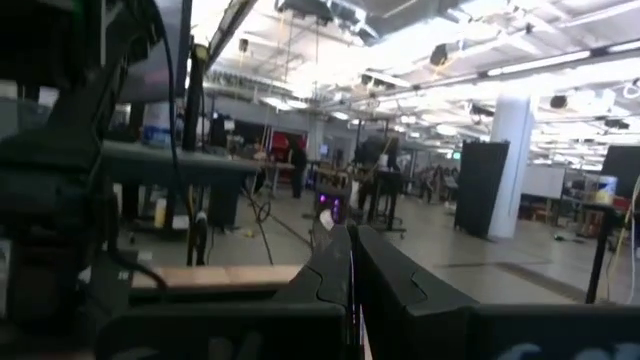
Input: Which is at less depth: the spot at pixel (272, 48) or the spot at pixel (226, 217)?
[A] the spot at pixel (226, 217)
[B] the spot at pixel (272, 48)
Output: [A]
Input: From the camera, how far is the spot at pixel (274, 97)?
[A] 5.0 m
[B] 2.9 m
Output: [A]
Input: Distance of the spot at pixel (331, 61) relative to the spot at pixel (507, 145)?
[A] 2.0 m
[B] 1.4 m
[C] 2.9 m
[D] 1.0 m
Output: [C]
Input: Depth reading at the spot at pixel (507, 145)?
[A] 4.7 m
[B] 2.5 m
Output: [A]
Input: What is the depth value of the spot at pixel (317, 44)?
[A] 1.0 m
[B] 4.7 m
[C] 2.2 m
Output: [B]
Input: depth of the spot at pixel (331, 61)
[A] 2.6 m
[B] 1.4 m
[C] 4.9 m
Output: [C]
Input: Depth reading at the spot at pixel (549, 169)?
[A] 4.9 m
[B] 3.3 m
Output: [A]
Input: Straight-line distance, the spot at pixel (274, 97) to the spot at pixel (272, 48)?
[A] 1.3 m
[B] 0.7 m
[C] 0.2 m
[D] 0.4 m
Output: [B]
